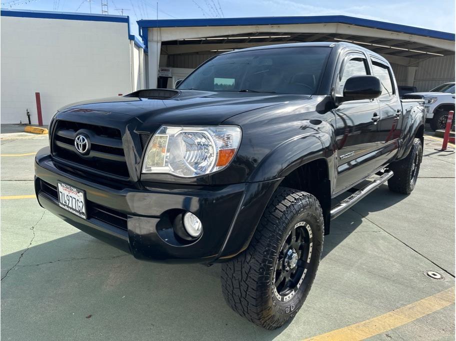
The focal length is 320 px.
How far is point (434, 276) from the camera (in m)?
2.678
